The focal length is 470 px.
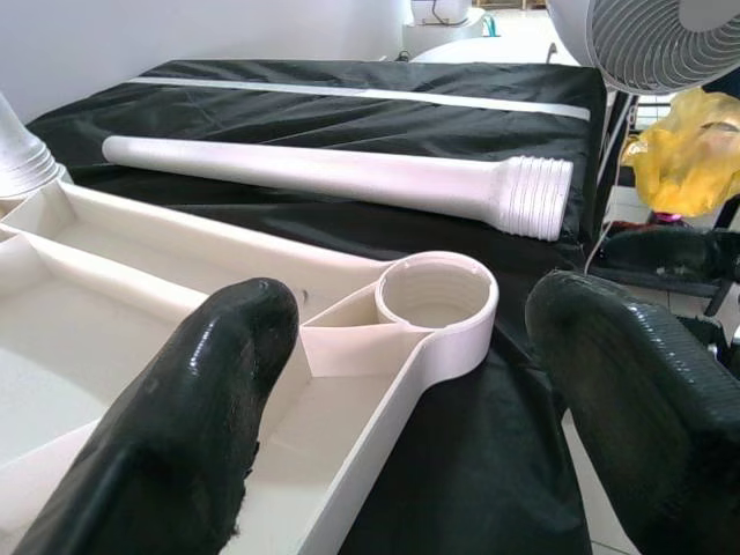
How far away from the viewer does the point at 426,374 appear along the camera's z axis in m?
0.190

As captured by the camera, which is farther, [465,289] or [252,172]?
[252,172]

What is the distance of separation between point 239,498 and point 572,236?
25.0cm

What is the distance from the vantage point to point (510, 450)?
0.177 metres

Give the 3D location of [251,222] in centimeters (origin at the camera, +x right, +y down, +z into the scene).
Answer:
(-8.1, -3.6, 31.1)

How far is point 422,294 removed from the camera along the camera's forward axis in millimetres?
226

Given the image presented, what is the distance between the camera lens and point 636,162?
0.930 meters

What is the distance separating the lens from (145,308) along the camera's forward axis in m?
0.239

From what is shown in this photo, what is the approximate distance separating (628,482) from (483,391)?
13.0 cm

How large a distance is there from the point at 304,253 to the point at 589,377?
0.186 meters

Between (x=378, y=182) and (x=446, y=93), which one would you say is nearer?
(x=378, y=182)

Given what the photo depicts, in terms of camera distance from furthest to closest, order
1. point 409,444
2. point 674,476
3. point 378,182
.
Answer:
point 378,182, point 409,444, point 674,476

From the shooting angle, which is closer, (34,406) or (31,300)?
(34,406)

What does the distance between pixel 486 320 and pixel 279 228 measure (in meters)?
0.166

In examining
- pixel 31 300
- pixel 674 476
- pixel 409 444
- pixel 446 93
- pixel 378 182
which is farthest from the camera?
pixel 446 93

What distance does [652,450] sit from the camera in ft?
0.209

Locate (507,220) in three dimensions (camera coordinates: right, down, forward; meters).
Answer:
(0.078, -0.034, 0.276)

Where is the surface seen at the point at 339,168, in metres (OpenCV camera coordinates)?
(-0.024, -0.075, 0.324)

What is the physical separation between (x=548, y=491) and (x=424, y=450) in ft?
0.150

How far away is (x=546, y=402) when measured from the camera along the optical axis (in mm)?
189

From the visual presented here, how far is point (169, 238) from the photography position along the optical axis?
0.287 m

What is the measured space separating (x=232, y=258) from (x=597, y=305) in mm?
225

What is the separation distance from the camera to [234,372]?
6.8 cm
